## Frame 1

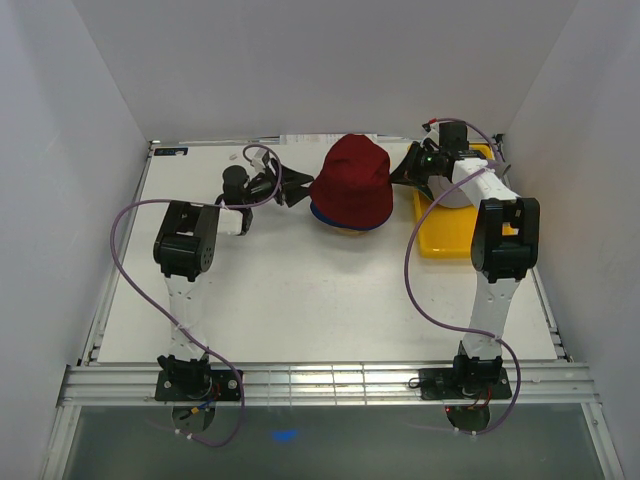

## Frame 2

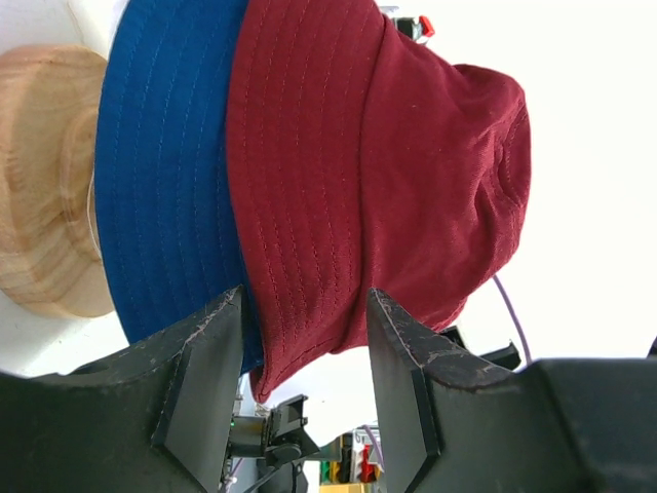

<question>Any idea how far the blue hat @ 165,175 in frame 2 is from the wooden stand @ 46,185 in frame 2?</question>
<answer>8.1 centimetres</answer>
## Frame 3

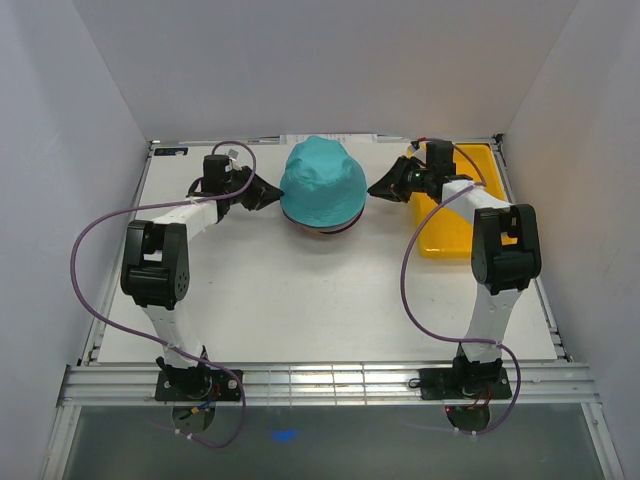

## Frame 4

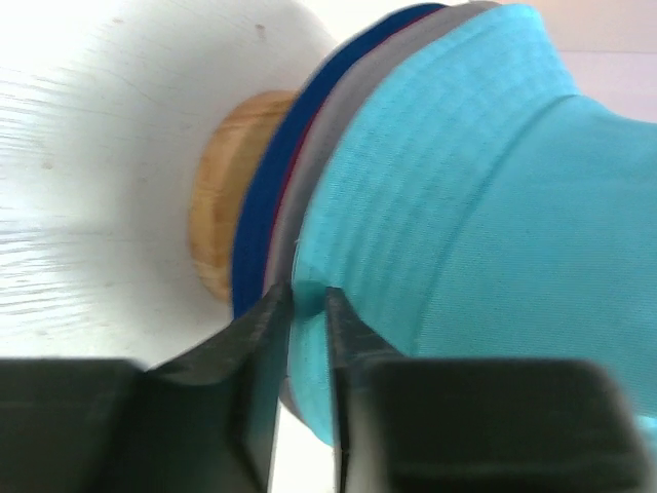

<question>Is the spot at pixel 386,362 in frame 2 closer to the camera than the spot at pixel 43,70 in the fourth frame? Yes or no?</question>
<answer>yes</answer>
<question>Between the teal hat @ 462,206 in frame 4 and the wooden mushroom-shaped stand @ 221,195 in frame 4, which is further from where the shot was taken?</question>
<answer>the wooden mushroom-shaped stand</answer>
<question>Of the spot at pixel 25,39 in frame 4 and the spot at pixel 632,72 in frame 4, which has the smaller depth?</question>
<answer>the spot at pixel 25,39 in frame 4</answer>
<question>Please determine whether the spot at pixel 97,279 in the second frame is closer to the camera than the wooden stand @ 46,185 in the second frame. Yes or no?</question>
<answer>no</answer>
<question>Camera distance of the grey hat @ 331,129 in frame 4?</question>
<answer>14.7 centimetres</answer>
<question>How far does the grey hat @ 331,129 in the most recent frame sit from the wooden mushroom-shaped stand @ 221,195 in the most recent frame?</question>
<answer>9.3 centimetres</answer>
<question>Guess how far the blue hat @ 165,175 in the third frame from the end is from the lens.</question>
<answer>14.2 centimetres</answer>
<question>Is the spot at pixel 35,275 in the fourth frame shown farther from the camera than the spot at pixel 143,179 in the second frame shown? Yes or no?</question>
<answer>yes</answer>
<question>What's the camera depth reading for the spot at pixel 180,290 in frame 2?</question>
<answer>14.9 centimetres</answer>
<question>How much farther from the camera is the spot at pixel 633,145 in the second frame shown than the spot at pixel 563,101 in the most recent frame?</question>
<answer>58.2 centimetres</answer>
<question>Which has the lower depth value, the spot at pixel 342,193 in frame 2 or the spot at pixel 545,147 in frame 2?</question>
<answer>the spot at pixel 342,193 in frame 2</answer>
